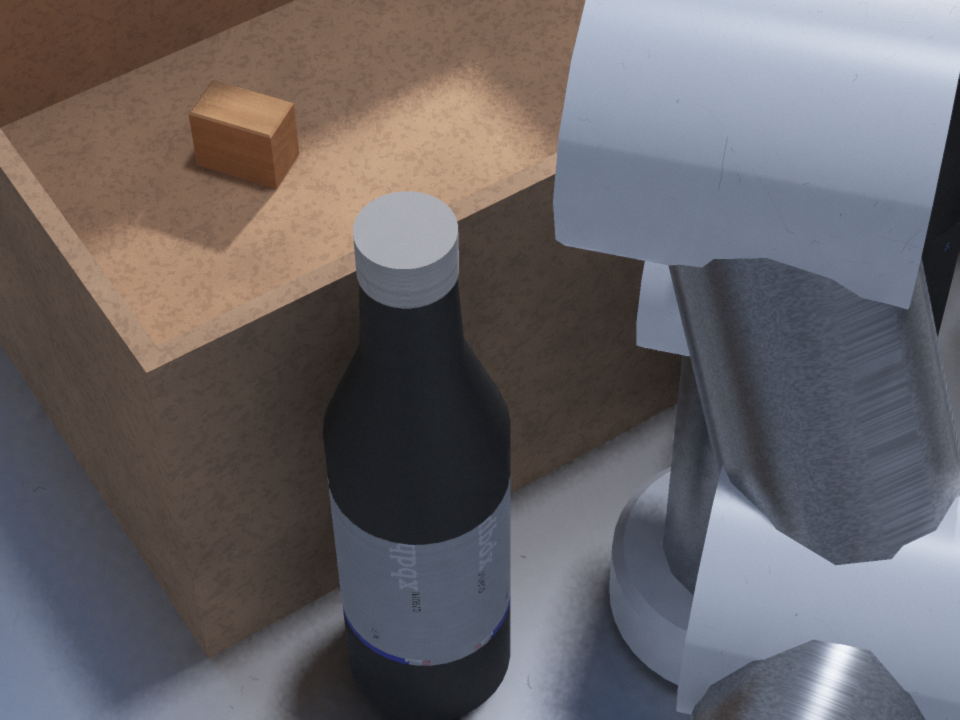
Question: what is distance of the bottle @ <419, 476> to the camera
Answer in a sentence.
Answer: The bottle @ <419, 476> has a depth from the camera of 64.9 centimeters.

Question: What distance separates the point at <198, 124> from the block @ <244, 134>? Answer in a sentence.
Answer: The straight-line distance between the point at <198, 124> and the block @ <244, 134> is 2.2 centimeters.

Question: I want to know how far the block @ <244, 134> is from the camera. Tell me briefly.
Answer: The camera is separated from the block @ <244, 134> by 90.3 centimeters.

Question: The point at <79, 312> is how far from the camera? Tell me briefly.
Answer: The depth of the point at <79, 312> is 69.7 centimeters.

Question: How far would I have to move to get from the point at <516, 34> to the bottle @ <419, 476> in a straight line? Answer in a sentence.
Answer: distance from the point at <516, 34> to the bottle @ <419, 476> is roughly 38.6 centimeters

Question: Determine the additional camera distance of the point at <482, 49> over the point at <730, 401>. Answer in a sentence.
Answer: Along the optical axis, the point at <482, 49> is offset behind the point at <730, 401> by 53.6 centimeters.

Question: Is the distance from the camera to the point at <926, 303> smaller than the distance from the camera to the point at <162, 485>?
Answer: Yes.

